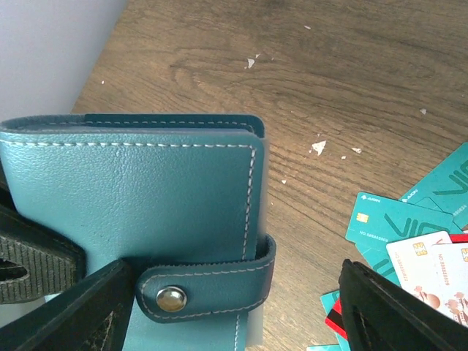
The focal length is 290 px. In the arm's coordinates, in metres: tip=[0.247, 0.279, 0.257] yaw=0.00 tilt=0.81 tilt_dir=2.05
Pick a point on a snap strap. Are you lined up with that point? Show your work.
Snap strap: at (172, 294)
Going straight down, the gripper lands at: (237, 278)
Error right in the image ≈ -0.017 m
Error up in the image ≈ -0.005 m
Image right, in the arm's axes = (cos(yaw), sin(yaw)) = (cos(0.00), sin(0.00)) = (1.000, 0.000)
Image up, in the arm's axes = (-sin(yaw), cos(yaw)) = (0.000, 1.000)
Move = error right · image right + error up · image up = -0.017 · (1.000, 0.000) + (-0.005) · (0.000, 1.000) = (-0.017, -0.005) m
Goal = tip + move = (0.247, 0.279) + (-0.017, -0.005) = (0.230, 0.274) m
Length of the move = √((-0.017)² + (-0.005)²) = 0.018 m
Lined up (within 0.02 m)? 0.018 < 0.02, so yes
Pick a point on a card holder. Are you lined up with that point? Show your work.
Card holder: at (159, 193)
Going straight down, the gripper lands at: (237, 278)
Error right in the image ≈ -0.012 m
Error up in the image ≈ 0.025 m
Image right, in the arm's axes = (cos(yaw), sin(yaw)) = (cos(0.00), sin(0.00)) = (1.000, 0.000)
Image up, in the arm's axes = (-sin(yaw), cos(yaw)) = (0.000, 1.000)
Move = error right · image right + error up · image up = -0.012 · (1.000, 0.000) + 0.025 · (0.000, 1.000) = (-0.012, 0.025) m
Goal = tip + move = (0.247, 0.279) + (-0.012, 0.025) = (0.235, 0.304) m
Length of the move = √((-0.012)² + 0.025²) = 0.028 m
Lined up (within 0.02 m)? 0.028 ≥ 0.02, so no
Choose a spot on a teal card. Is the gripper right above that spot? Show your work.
Teal card: at (381, 221)
Going straight down, the gripper lands at: (237, 278)
Error right in the image ≈ 0.048 m
Error up in the image ≈ 0.038 m
Image right, in the arm's axes = (cos(yaw), sin(yaw)) = (cos(0.00), sin(0.00)) = (1.000, 0.000)
Image up, in the arm's axes = (-sin(yaw), cos(yaw)) = (0.000, 1.000)
Move = error right · image right + error up · image up = 0.048 · (1.000, 0.000) + 0.038 · (0.000, 1.000) = (0.048, 0.038) m
Goal = tip + move = (0.247, 0.279) + (0.048, 0.038) = (0.295, 0.317) m
Length of the move = √(0.048² + 0.038²) = 0.061 m
Lined up (within 0.02 m)? 0.061 ≥ 0.02, so no
